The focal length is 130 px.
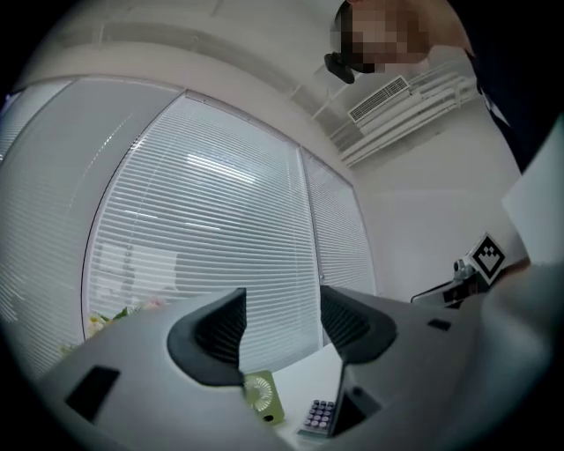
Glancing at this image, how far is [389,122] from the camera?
1165 millimetres

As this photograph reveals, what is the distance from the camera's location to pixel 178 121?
19.43 inches

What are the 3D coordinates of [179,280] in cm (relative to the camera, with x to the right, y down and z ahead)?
(-35.0, 18.4, 36.4)

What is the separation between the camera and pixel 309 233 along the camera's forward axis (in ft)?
2.778

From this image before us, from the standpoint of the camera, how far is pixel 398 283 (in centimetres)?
125.5

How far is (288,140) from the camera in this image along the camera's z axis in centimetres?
108.1

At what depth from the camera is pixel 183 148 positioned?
0.491 metres

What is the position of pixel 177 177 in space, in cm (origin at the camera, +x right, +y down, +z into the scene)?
(-43.9, -20.3, 45.0)

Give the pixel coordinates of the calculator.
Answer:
(319, 416)

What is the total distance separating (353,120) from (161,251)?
214.4 centimetres

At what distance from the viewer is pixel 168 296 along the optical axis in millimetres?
325

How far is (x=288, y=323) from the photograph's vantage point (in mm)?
559

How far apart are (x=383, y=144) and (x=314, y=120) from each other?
1.124 metres

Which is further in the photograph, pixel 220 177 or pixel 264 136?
pixel 264 136

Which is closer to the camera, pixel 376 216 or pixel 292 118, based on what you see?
pixel 292 118

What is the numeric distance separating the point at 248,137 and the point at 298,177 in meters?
0.458

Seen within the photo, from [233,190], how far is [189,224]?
9.99 inches

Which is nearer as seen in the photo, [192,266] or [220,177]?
[192,266]
